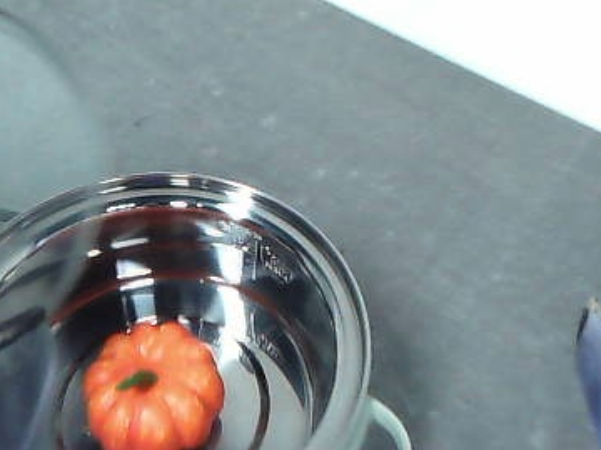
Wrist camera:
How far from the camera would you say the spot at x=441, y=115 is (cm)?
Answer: Approximately 74.5 cm
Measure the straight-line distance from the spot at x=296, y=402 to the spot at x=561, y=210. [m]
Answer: Approximately 0.325 m
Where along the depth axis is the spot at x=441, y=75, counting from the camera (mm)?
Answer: Approximately 785 mm
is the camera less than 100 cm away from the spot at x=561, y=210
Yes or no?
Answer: Yes
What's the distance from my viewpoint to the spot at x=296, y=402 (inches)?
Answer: Approximately 19.6 in
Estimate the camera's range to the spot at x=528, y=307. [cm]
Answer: Approximately 61.1 cm
